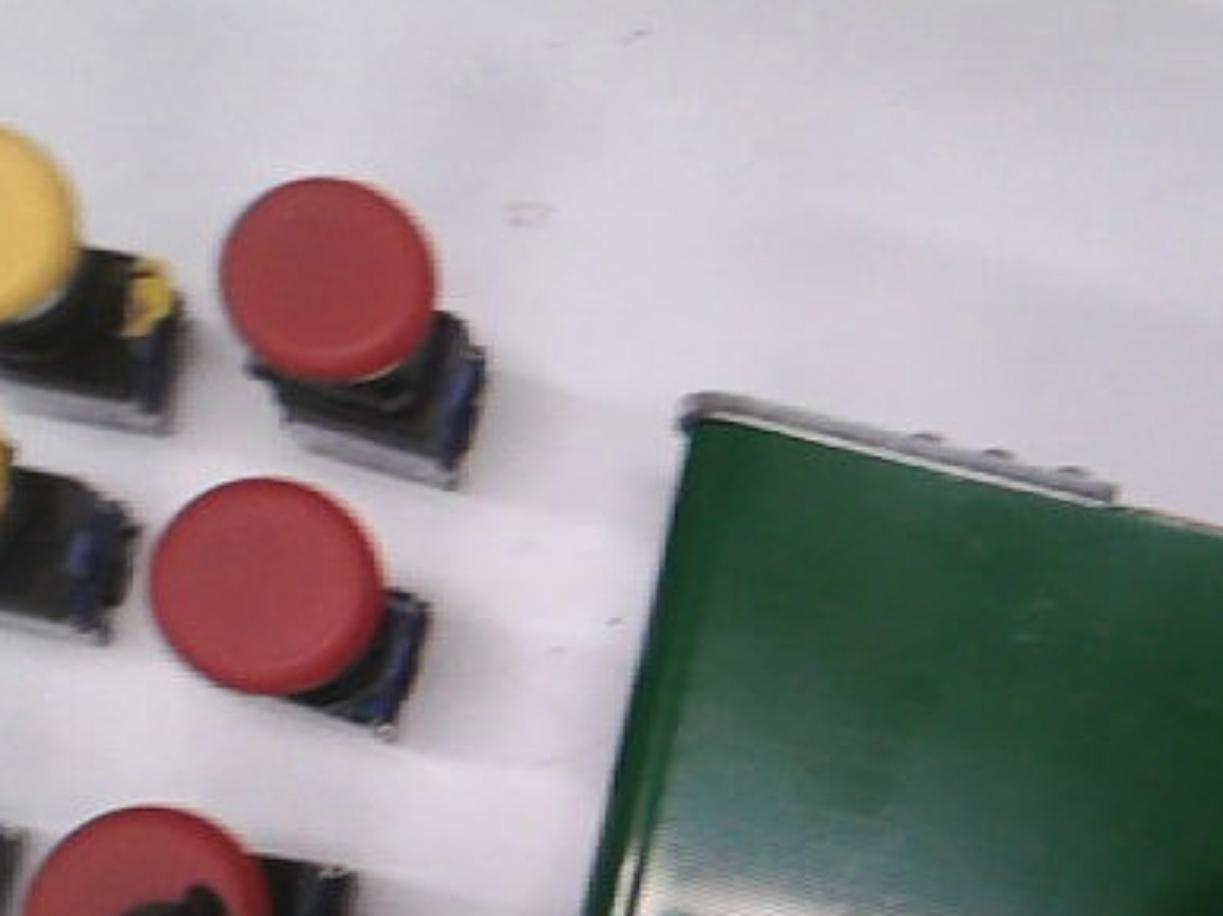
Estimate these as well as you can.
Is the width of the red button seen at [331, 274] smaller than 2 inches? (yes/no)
Yes
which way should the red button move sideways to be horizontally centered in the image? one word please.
Right
